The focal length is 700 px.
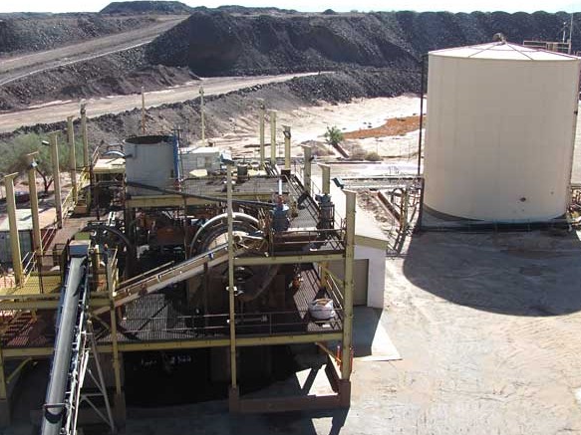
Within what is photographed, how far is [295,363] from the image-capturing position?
24.1 m

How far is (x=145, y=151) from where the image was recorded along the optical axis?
85.2 ft

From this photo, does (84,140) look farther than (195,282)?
Yes

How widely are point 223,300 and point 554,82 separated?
25.2 m

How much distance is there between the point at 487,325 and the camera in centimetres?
2793

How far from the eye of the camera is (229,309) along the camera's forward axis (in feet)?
68.4

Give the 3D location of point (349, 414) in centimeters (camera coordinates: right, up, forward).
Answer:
(178, -600, 2140)

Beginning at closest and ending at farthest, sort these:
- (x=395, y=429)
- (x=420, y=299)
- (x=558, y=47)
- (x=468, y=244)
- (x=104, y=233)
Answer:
(x=395, y=429) → (x=104, y=233) → (x=420, y=299) → (x=468, y=244) → (x=558, y=47)

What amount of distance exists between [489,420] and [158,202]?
1331cm

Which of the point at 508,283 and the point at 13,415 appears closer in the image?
the point at 13,415

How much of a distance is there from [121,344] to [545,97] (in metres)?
28.2

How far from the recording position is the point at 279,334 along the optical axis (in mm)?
20673

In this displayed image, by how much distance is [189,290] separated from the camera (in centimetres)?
2265

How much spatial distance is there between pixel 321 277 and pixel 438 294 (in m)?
6.69

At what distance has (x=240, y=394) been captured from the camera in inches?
869

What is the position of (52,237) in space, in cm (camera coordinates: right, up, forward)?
(-942, -79, 2747)

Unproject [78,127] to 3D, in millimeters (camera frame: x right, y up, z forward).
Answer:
(-19020, 8038, 62305)

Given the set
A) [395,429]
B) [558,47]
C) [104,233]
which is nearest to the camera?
[395,429]

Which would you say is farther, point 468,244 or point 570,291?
point 468,244

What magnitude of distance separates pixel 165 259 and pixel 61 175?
29.6m

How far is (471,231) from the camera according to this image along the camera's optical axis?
3955cm

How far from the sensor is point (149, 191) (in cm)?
2584

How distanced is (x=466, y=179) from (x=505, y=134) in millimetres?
3318
